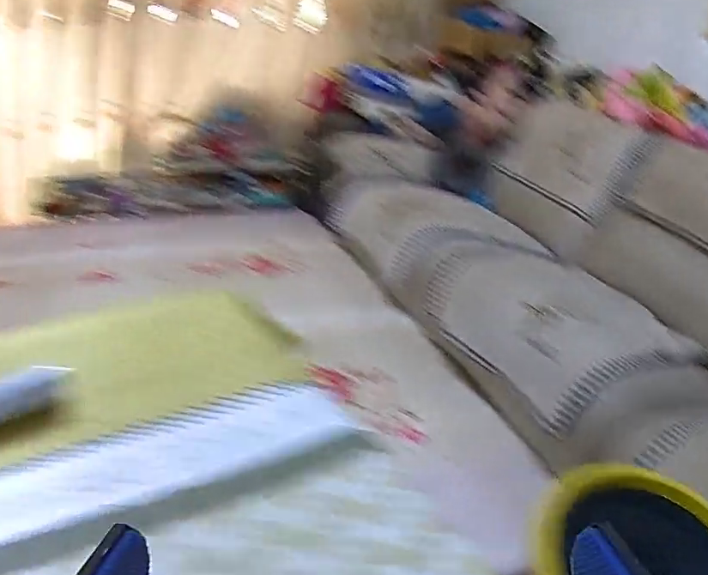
1. Next: the surface at (196, 443) or the surface at (238, 130), which is closer to the camera? Answer in a sentence.
Depth-wise, of the surface at (196, 443) and the surface at (238, 130), the nearer is the surface at (196, 443).
2. I'm checking: the surface at (602, 244) further than 0.9 m from the camera?
Yes
3. Compute the depth of the surface at (493, 53) in camera coordinates. I need it in meters. No need to be exact. Answer in a sentence.
The estimated depth of the surface at (493, 53) from the camera is 2.3 m.
4. Give me the range from the camera to the surface at (194, 72). I need it in meters. No need to be exact. Answer in a sentence.
Looking through the camera, the surface at (194, 72) is about 2.5 m away.
5. How far apart, point to point, are the surface at (374, 542) and the surface at (602, 244) in meters? No need to be exact. Answer in a sentence.
The real-world distance between the surface at (374, 542) and the surface at (602, 244) is approximately 1.6 m.
6. Work out how far the surface at (608, 95) is from the camera's viewpoint. I need it in meters. No need to be exact. Answer in a sentence.
The surface at (608, 95) appears at a camera distance of 1.8 m.
